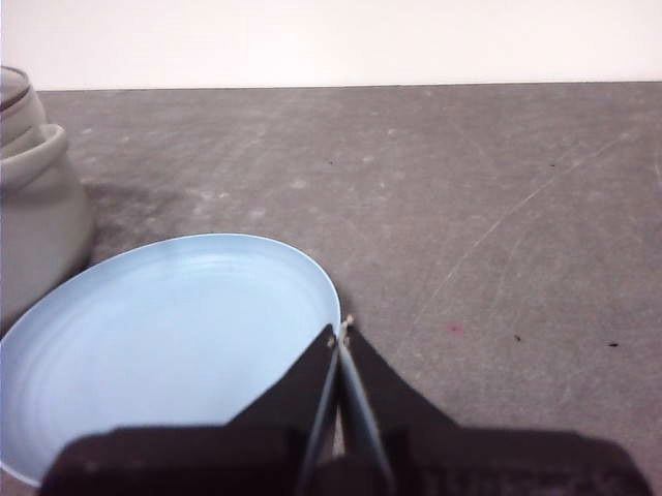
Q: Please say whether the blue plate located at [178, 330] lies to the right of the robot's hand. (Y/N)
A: N.
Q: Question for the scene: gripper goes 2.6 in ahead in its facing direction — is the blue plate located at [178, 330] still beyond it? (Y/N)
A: Y.
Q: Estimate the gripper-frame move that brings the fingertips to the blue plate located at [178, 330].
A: 4.1 in left, 3.5 in down and 6.0 in forward.
